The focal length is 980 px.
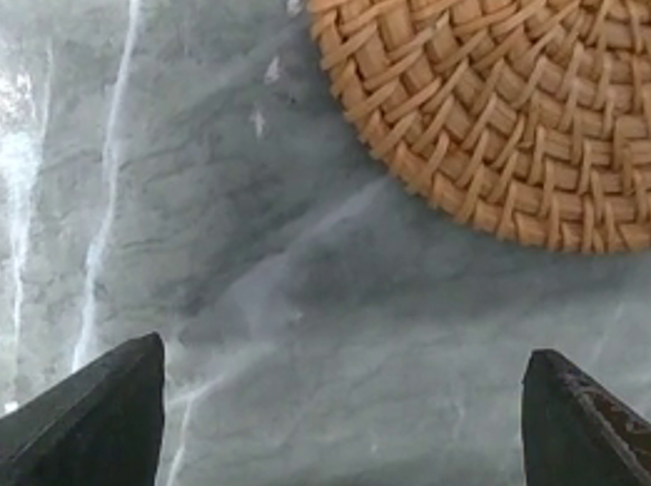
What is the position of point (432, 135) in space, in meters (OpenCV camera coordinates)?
(0.017, -0.016, 0.149)

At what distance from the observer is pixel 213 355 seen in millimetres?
170

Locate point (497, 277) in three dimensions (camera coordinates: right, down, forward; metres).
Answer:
(0.030, 0.006, 0.168)

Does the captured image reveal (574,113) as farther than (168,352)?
No

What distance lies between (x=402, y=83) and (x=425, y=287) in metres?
0.039

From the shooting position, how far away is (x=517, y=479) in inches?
7.52

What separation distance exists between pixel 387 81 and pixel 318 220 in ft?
0.091

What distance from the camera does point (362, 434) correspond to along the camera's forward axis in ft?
0.595

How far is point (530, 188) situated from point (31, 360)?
0.288ft

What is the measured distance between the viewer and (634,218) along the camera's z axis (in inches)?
6.29

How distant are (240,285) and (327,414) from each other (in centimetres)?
3.2

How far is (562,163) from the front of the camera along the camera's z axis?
15.4 cm

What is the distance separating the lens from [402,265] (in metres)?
0.165

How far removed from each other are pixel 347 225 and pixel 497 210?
0.024 metres

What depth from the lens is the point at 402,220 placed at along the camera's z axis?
0.161 metres

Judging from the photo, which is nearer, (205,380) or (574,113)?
(574,113)

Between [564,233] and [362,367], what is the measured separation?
43 millimetres

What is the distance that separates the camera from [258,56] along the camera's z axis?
0.479 feet

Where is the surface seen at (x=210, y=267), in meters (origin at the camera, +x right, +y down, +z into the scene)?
(-0.019, 0.004, 0.162)

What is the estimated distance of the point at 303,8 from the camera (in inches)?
5.65
